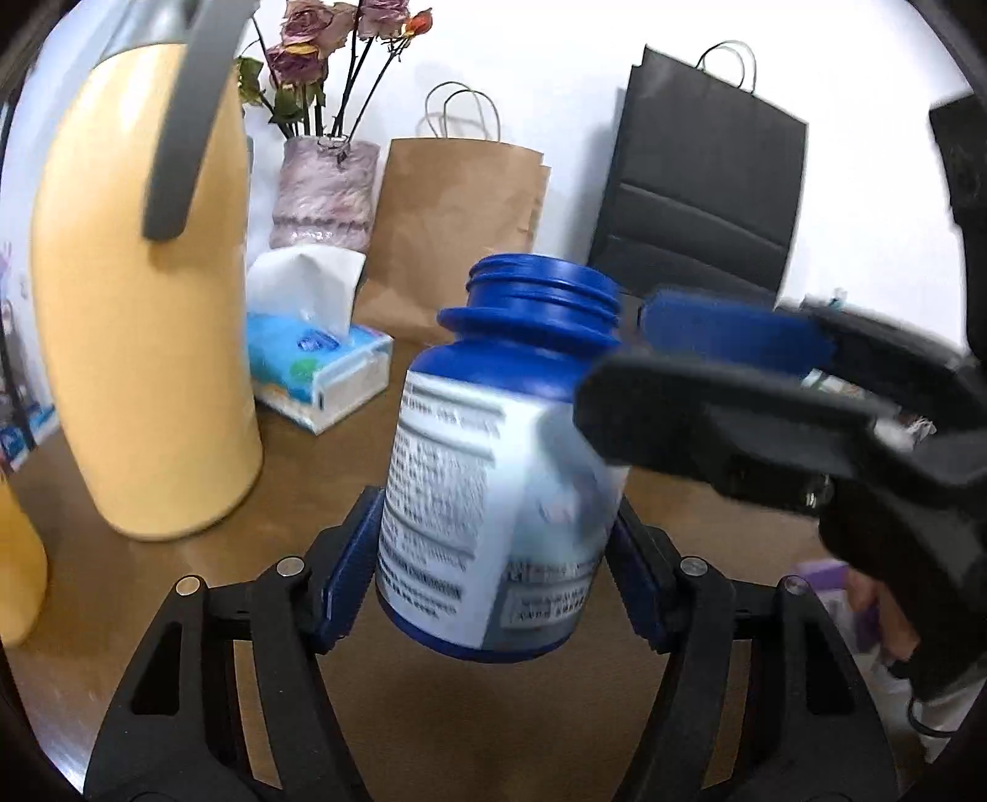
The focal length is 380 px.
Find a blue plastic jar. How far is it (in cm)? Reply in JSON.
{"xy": [501, 505], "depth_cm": 7.3}
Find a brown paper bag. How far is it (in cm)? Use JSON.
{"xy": [457, 202], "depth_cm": 41.0}
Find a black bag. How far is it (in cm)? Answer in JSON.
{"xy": [704, 185], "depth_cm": 34.1}
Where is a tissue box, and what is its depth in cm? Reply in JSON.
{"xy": [306, 374], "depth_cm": 24.7}
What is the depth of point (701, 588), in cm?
6.4
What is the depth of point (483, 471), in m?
0.074
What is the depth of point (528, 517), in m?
0.073
